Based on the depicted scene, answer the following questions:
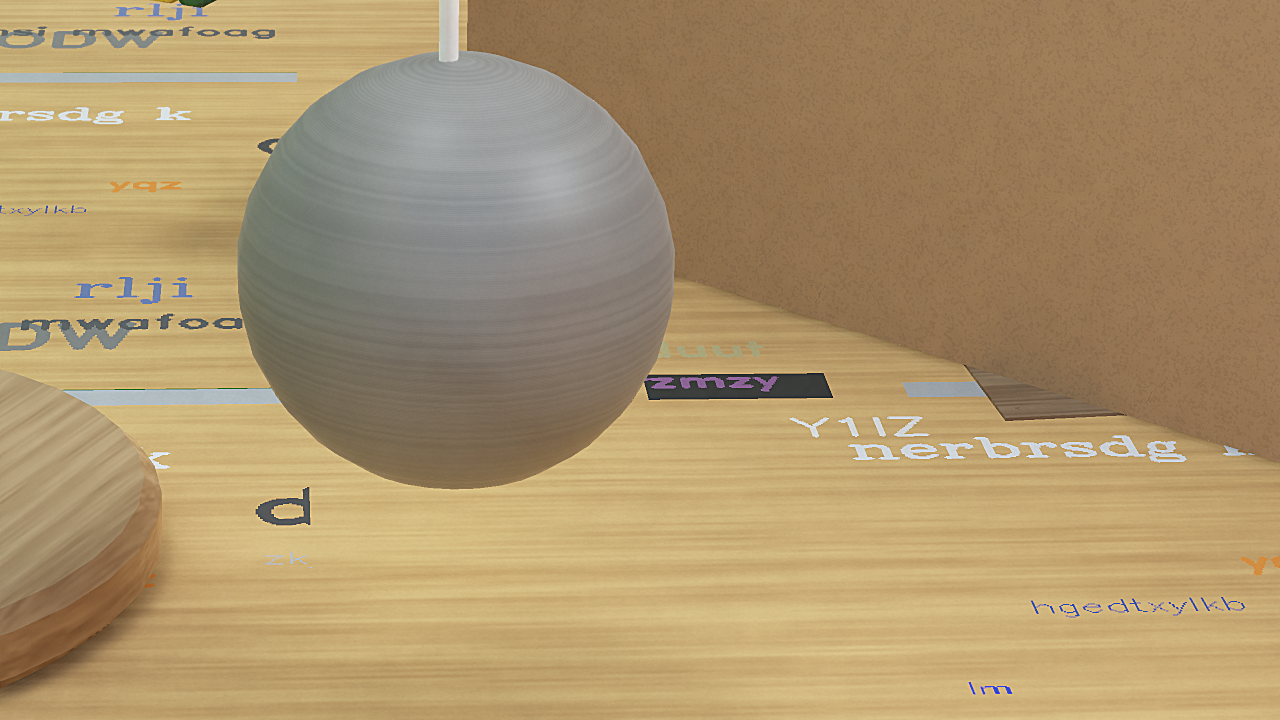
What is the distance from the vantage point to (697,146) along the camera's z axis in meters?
0.730

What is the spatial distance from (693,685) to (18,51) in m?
0.381

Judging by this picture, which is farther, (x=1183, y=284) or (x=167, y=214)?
(x=167, y=214)

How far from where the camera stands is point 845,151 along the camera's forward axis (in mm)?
705

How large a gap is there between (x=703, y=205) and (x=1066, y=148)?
0.308ft

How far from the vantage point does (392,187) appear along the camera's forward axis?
19.58 inches

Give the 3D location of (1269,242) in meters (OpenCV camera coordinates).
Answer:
(0.118, -0.022, 0.647)

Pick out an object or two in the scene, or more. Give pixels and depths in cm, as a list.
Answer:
- ball (455, 270): 49.4 cm

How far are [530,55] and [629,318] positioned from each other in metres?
0.252

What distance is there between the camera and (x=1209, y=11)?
642 millimetres

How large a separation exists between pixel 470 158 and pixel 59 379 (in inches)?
8.10

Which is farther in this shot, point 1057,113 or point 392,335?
point 1057,113

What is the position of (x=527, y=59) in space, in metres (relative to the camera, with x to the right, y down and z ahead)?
(-0.025, -0.066, 0.754)

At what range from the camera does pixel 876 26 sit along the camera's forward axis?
0.691 m

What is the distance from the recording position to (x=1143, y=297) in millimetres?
669

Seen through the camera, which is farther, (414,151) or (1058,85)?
(1058,85)

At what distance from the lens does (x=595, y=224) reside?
50.3 centimetres

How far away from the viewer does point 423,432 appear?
19.89 inches
